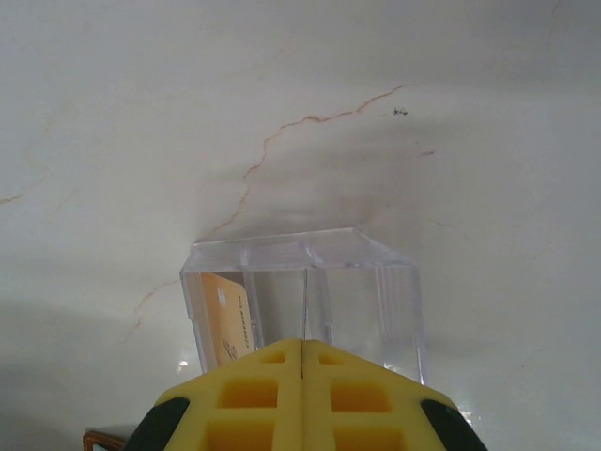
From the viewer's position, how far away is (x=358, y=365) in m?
0.075

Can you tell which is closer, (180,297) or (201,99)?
(201,99)

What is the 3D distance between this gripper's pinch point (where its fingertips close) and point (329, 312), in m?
0.102

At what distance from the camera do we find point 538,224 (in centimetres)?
17.2

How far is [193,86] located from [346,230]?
4.31 inches

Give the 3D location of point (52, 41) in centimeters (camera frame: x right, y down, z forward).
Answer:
(-13.8, -10.3, 20.5)

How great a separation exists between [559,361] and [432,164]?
0.116 metres

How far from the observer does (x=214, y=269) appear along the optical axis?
18.1cm

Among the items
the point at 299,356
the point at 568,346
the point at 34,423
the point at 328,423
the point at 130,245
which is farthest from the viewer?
the point at 34,423

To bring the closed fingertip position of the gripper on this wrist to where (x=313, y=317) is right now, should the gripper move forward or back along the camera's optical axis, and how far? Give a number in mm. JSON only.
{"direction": "forward", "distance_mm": 102}

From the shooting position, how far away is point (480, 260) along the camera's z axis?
0.591 feet

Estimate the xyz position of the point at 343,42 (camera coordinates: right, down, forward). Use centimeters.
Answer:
(2.1, -8.7, 17.5)

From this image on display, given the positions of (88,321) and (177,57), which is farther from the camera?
(88,321)

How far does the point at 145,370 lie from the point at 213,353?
0.169ft

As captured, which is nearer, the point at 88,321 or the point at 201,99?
the point at 201,99

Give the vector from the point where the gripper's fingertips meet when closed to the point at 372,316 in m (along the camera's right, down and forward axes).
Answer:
(0.037, 0.014, 0.100)

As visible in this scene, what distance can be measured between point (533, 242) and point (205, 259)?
0.536ft

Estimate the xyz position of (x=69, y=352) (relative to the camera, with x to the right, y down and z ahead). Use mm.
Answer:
(-151, 84, 241)

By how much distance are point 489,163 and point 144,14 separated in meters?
0.190

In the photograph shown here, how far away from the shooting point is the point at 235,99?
19.0 centimetres

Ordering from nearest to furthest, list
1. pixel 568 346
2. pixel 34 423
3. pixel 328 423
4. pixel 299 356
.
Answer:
pixel 328 423
pixel 299 356
pixel 568 346
pixel 34 423

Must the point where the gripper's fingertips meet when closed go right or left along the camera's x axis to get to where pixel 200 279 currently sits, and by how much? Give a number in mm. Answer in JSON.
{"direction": "left", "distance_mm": 56}

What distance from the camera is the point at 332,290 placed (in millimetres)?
194

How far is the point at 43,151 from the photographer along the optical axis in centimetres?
21.8

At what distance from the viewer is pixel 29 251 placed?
0.761 feet

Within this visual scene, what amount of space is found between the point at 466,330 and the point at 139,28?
23.2 cm

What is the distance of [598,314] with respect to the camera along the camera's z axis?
0.174 metres
